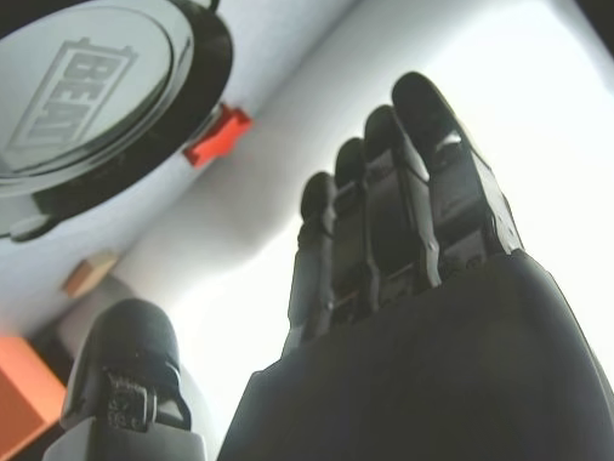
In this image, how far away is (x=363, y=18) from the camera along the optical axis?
1.156ft

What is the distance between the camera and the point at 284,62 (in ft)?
1.12

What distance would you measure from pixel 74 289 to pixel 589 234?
51.7 centimetres

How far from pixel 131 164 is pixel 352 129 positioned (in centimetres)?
20.2

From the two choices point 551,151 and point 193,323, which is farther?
point 193,323

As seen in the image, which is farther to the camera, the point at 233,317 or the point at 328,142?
the point at 233,317

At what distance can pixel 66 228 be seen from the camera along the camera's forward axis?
31.7cm

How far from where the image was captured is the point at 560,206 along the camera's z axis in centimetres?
36.8

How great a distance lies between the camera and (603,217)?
359 millimetres

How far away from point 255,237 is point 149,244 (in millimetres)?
130

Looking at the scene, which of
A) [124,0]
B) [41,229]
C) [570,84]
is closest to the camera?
[124,0]

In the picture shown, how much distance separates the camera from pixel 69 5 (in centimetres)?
13.1

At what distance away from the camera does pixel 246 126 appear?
35.3 cm

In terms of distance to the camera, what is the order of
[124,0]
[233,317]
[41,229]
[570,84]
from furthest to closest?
[233,317] > [570,84] > [41,229] > [124,0]

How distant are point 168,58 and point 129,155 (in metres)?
0.07

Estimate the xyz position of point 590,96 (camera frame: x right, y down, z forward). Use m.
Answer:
(0.243, -0.115, 0.337)

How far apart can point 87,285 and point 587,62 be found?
523mm

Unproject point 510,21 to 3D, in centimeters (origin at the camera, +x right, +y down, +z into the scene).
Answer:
(16.8, -17.3, 33.4)

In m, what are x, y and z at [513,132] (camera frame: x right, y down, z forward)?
(0.187, -0.088, 0.360)

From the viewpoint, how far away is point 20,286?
0.35m

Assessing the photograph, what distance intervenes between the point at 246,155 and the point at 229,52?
0.21 metres

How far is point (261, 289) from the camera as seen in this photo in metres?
0.47

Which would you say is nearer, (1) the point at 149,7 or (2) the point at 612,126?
(1) the point at 149,7
